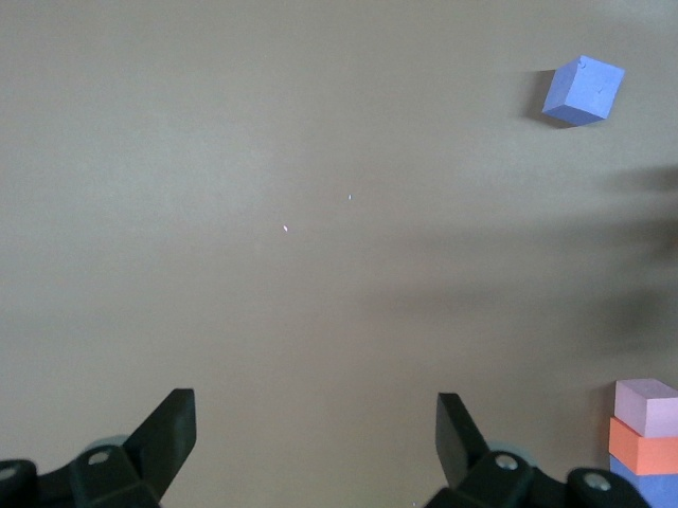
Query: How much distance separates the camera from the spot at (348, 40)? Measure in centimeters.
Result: Maybe 54.9 centimeters.
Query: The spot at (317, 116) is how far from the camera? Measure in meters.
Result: Roughly 0.562 meters.
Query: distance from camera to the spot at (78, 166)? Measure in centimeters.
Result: Depth: 56.1 centimeters.
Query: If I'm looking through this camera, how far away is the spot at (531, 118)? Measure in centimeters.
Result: Around 57.0 centimeters.
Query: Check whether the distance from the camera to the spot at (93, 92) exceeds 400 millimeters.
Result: yes
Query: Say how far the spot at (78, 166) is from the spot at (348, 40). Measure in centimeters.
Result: I'd say 40.6 centimeters.
